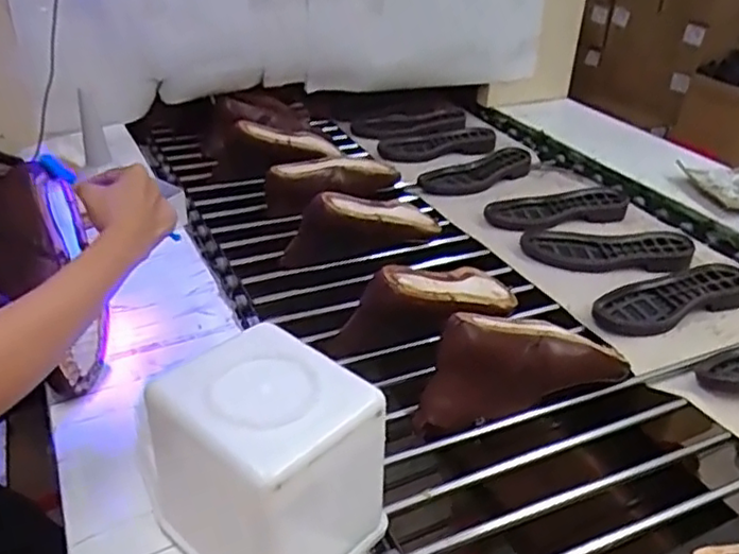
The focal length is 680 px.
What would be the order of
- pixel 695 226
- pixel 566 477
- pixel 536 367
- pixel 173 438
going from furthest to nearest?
pixel 695 226, pixel 536 367, pixel 566 477, pixel 173 438

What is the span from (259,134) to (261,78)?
0.226 meters

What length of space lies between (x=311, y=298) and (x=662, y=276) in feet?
1.826

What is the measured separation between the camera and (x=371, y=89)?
1.674 meters

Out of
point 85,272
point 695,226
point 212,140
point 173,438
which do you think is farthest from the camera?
point 212,140

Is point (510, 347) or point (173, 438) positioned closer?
point (173, 438)

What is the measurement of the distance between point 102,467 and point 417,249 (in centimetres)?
64.7

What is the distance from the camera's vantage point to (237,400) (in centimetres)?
51.2

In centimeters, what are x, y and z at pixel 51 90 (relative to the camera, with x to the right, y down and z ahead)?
(-68.6, -40.2, 145.9)

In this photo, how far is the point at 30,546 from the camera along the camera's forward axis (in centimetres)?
72.5

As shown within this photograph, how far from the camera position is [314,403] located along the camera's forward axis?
516mm

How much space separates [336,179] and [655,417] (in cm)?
72.9

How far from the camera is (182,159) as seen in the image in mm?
1531

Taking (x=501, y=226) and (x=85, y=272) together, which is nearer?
(x=85, y=272)

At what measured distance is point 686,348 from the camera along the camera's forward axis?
925mm

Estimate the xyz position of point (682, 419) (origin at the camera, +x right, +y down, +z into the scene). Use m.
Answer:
(0.374, 0.171, 0.809)

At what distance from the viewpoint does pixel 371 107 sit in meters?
1.714

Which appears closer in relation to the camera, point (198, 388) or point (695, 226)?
point (198, 388)

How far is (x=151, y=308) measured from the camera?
910 millimetres

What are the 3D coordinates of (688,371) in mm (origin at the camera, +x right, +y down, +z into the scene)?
(416, 124, 883)

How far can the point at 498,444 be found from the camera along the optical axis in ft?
2.545

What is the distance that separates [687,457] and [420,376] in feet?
1.038

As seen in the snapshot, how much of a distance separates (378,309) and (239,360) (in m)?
0.320
